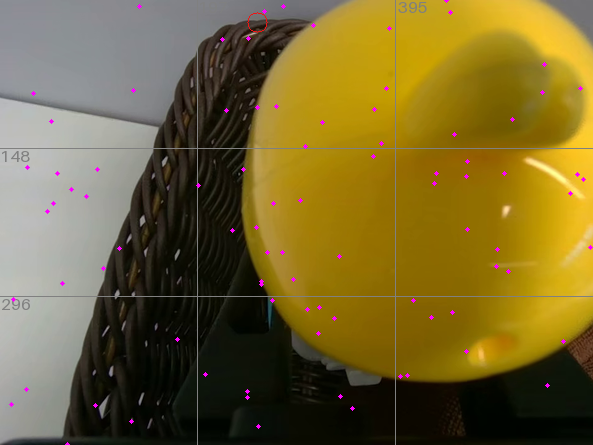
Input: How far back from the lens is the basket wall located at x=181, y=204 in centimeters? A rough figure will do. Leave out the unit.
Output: 14
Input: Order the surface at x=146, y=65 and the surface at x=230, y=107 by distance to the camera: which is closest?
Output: surface at x=230, y=107
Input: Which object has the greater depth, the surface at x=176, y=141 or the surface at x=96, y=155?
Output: surface at x=96, y=155
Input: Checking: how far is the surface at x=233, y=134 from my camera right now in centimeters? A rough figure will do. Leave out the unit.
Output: 17
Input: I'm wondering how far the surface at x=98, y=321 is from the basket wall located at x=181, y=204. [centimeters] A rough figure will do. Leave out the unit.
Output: 5
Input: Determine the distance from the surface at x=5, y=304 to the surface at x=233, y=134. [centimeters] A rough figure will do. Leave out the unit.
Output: 17
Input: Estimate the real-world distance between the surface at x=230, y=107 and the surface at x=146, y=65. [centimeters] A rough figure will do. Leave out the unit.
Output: 10
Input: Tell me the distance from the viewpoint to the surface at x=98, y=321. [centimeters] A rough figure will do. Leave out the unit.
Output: 12
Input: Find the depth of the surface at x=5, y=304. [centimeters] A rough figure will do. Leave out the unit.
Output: 23
